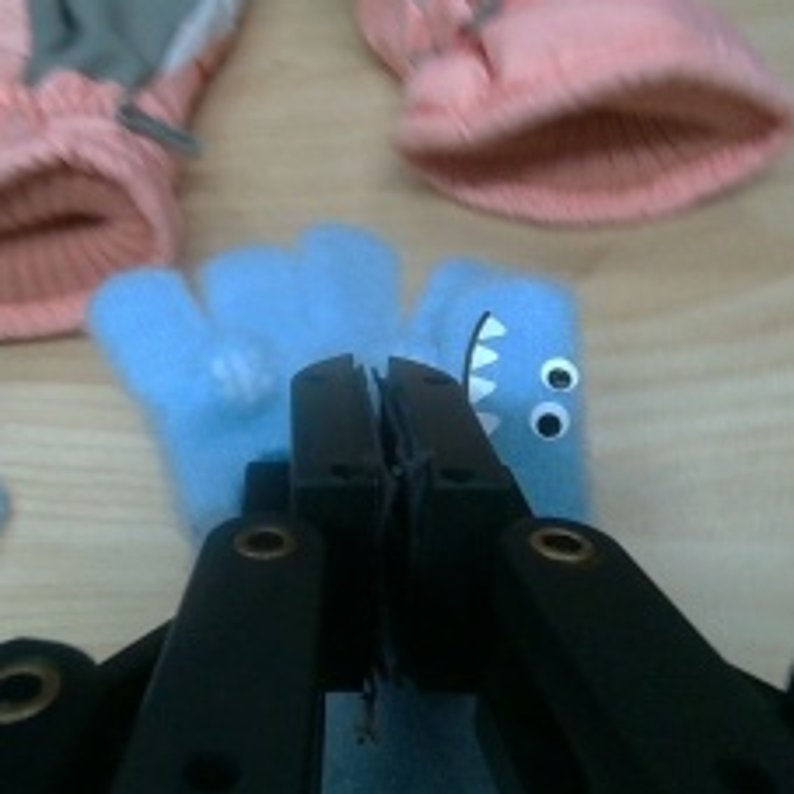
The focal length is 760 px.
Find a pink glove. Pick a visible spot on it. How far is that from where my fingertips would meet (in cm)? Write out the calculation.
Where the fingertips would meet: at (352, 435), depth: about 11.2 cm
Pink glove: at (536, 85), depth: about 18.3 cm
Ahead = object depth - fingertip depth = 18.3 - 11.2 = 7.1 cm
Right of the fingertips: about 5.0 cm
Down from the fingertips: about -8.0 cm
Distance = sqrt(ahead^2 + right^2 + down^2) = sqrt(7.1^2 + 5.0^2 + (-8.0)^2) = 11.8 cm
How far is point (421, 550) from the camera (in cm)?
7.9
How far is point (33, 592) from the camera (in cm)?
18.0
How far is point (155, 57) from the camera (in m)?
0.238
